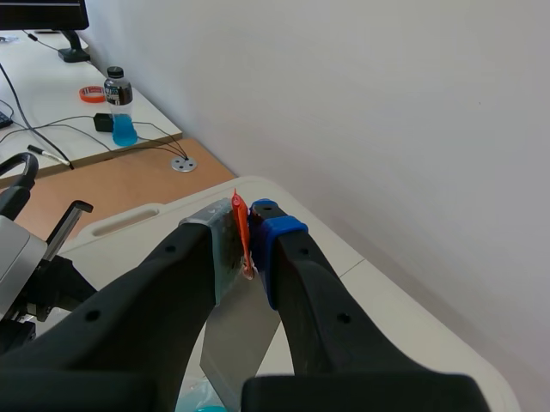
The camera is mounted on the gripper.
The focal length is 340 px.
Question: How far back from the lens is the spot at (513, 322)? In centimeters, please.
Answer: About 53.2 centimetres

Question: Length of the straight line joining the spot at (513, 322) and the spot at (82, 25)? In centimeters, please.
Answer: About 145.9 centimetres

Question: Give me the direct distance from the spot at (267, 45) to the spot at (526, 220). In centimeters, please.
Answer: About 57.3 centimetres

